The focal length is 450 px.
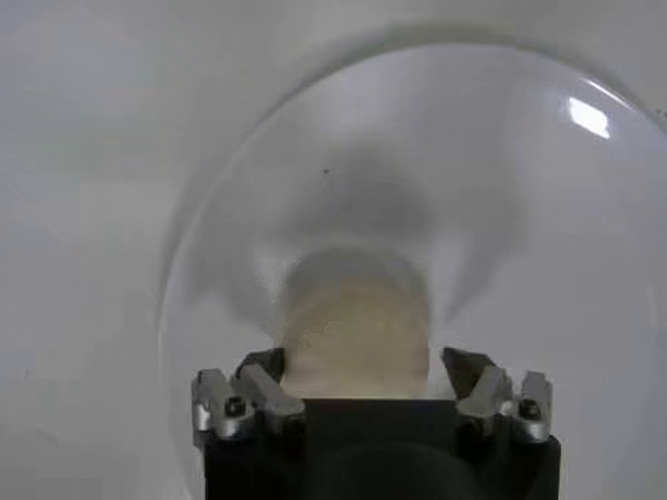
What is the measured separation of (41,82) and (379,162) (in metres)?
0.182

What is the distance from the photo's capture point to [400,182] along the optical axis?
244mm

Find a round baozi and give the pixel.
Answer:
(355, 326)

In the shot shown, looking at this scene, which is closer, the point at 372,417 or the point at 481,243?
the point at 372,417

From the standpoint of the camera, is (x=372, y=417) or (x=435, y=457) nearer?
(x=435, y=457)

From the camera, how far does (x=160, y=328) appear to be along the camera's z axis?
0.238 meters

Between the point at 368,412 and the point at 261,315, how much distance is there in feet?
0.336

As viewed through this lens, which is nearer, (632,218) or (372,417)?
(372,417)

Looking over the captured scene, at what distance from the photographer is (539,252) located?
251mm

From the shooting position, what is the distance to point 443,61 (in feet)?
0.764

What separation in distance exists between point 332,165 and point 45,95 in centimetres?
15.3

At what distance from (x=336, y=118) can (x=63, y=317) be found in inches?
7.04

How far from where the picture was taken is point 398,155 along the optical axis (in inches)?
9.48

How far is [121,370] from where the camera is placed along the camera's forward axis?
0.793 ft

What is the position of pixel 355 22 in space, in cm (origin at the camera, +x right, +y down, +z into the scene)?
(1.2, -12.4, 24.2)

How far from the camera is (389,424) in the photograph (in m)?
0.150

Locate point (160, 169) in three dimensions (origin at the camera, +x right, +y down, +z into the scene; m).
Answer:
(-0.092, -0.043, 0.239)

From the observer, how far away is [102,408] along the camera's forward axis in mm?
242
